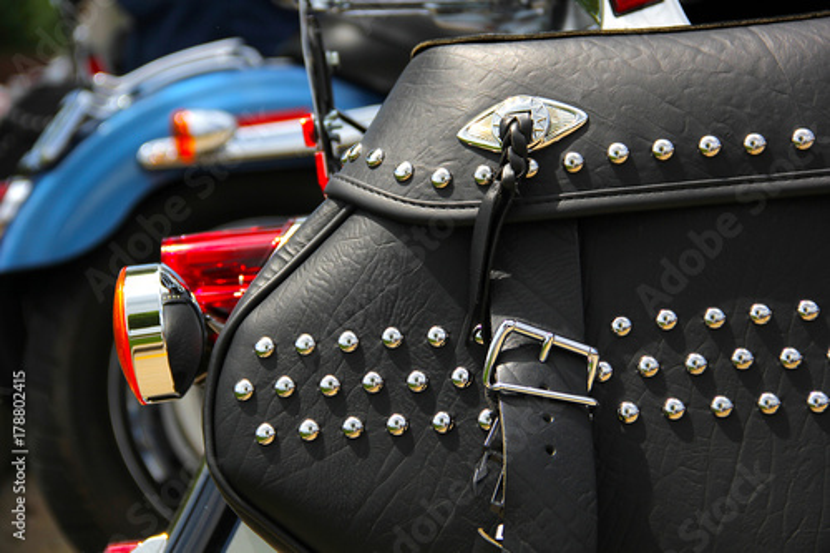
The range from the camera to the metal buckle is 56 cm.
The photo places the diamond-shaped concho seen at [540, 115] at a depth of 58 cm.
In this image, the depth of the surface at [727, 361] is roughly 59 cm.
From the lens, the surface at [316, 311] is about 58 cm away.
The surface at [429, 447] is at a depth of 58 cm.
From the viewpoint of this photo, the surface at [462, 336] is 58 cm away.
